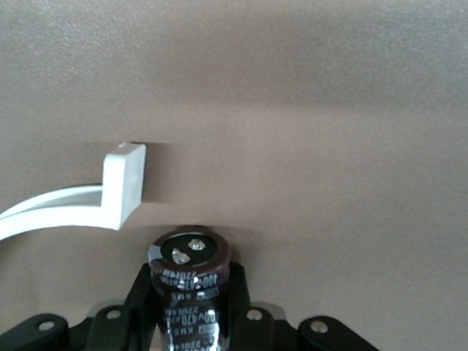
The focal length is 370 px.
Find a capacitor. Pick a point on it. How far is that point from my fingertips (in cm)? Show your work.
Where the fingertips would meet: at (192, 298), depth: about 16.4 cm
Capacitor: at (189, 257), depth: about 13.3 cm
Forward = object depth - fingertip depth = 13.3 - 16.4 = -3.1 cm
Right of the fingertips: about 0.1 cm
Down from the fingertips: about -2.7 cm
Total distance = sqrt(forward^2 + right^2 + down^2) = sqrt((-3.1)^2 + 0.1^2 + (-2.7)^2) = 4.1 cm
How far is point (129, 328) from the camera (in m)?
0.111
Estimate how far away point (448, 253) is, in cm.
15.1
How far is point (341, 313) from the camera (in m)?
0.162
